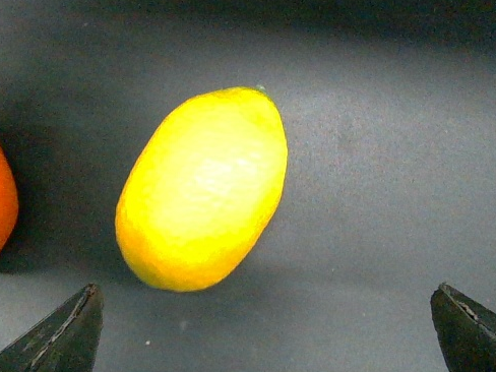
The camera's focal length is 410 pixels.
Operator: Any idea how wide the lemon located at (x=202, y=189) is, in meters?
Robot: 0.051 meters, roughly.
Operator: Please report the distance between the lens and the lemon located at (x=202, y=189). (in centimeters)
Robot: I'd say 13.0 centimeters.
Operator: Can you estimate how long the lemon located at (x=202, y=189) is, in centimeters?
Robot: Around 8.2 centimeters long.
